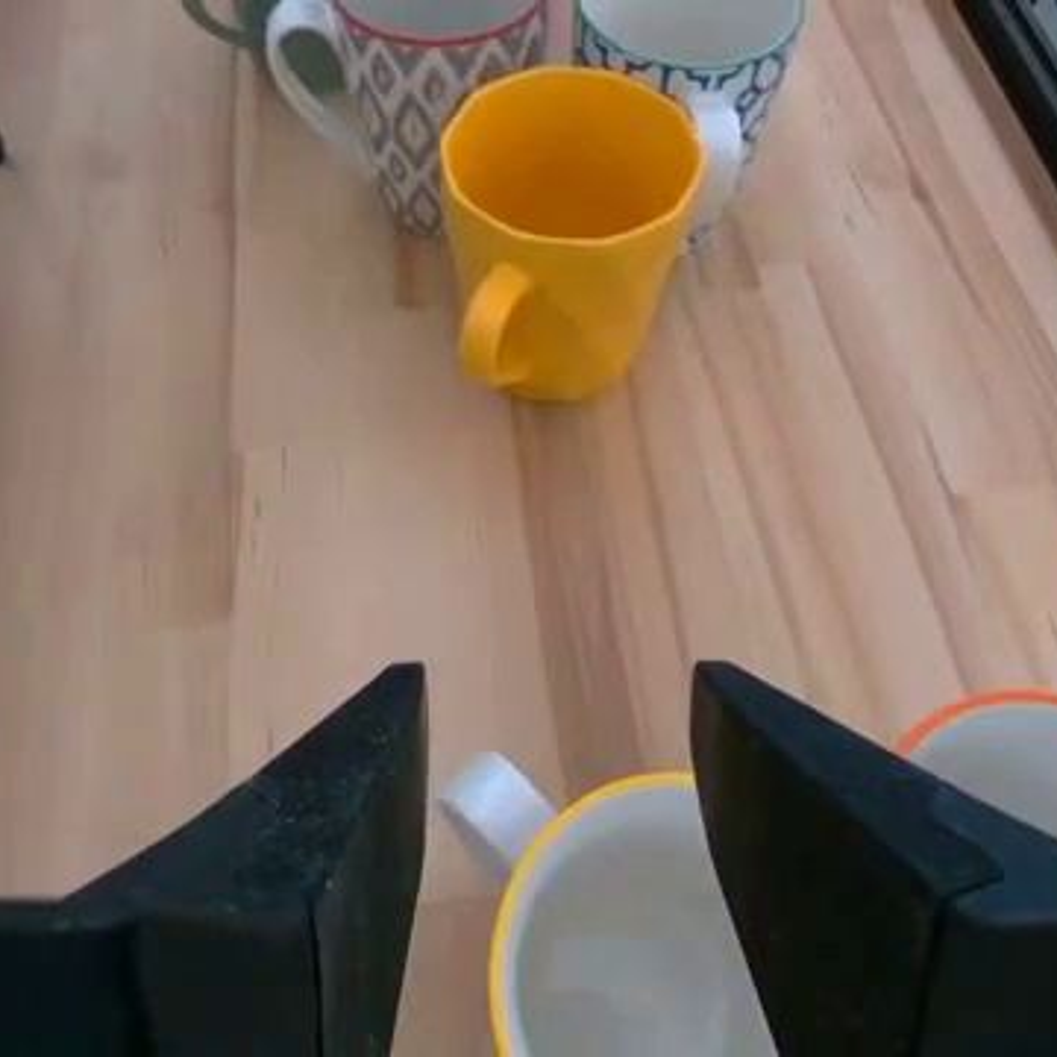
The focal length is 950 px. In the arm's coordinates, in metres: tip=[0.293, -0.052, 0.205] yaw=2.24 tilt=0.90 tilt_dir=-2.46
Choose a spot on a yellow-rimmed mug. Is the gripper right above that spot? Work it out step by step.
Yellow-rimmed mug: pixel (620, 926)
Where the gripper would land: (542, 884)
Gap right in the image ≈ 0.022 m
Gap up in the image ≈ -0.002 m
Image right, in the arm's axes = (cos(yaw), sin(yaw)) = (cos(2.24), sin(2.24)) = (-0.620, 0.784)
Image up, in the arm's axes = (-sin(yaw), cos(yaw)) = (-0.784, -0.620)
Move = gap right × image right + gap up × image up = 0.022 × (-0.620, 0.784) + (-0.002) × (-0.784, -0.620) = (-0.012, 0.018) m
Target = tip + move = (0.293, -0.052) + (-0.012, 0.018) = (0.281, -0.034) m
Distance to move = √((-0.012)² + 0.018²) = 0.022 m
Lined up (within 0.02 m)? 0.022 ≥ 0.02, so no
